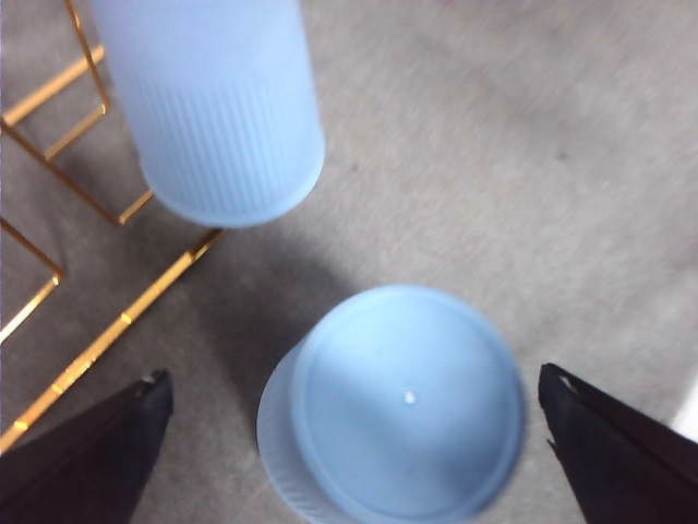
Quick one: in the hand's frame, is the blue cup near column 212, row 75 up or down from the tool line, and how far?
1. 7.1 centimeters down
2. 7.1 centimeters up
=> 2
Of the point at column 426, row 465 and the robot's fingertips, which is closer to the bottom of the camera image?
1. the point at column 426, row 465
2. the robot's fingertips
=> 1
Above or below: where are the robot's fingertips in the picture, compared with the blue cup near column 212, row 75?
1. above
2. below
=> 2
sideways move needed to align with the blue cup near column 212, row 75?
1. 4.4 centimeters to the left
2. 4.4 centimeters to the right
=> 1
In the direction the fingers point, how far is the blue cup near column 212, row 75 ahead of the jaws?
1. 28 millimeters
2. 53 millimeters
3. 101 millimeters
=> 2
